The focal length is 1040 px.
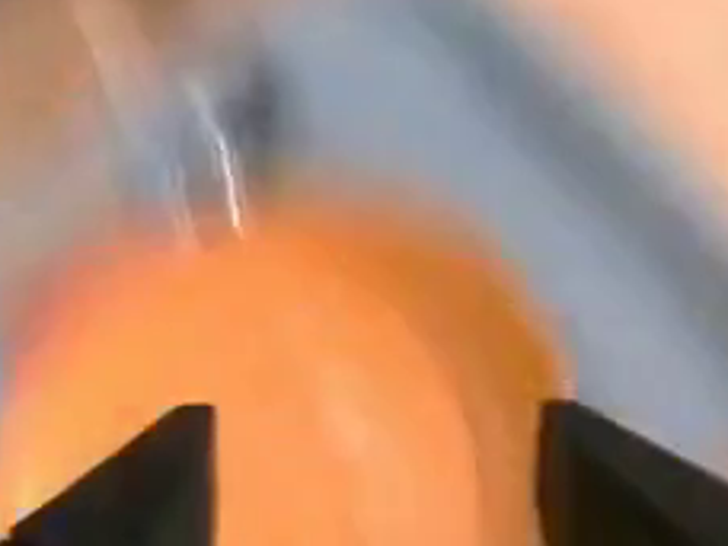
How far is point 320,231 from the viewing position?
448 millimetres

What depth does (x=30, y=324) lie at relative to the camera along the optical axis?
51.9 centimetres

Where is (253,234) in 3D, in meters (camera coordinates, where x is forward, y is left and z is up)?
(0.466, 0.051, 0.017)

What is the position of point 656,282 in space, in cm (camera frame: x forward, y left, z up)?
(40.8, -11.3, -0.4)

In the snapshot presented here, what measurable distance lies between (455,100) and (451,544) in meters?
0.209

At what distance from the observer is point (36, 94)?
0.607 metres

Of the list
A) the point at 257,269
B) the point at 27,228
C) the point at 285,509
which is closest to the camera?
the point at 285,509

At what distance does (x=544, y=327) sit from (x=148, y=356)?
0.182 meters

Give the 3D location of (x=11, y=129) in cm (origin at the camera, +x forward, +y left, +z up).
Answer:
(60.0, 21.1, 8.6)

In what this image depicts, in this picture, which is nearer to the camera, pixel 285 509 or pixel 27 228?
pixel 285 509

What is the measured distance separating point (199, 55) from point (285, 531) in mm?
280

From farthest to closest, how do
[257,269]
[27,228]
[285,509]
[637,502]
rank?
[27,228], [257,269], [285,509], [637,502]

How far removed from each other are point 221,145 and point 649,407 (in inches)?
10.04

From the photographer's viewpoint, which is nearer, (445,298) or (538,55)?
(445,298)

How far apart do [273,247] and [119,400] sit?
100 mm

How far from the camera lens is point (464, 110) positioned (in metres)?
0.482

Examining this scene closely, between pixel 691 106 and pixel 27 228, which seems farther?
pixel 27 228

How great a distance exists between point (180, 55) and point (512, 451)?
1.001 feet

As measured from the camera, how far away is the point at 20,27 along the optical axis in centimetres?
64.2

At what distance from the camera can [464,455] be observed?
0.399 m

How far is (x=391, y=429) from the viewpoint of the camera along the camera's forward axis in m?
0.416

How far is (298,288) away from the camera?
0.451 meters

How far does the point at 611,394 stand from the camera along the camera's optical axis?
1.295 feet
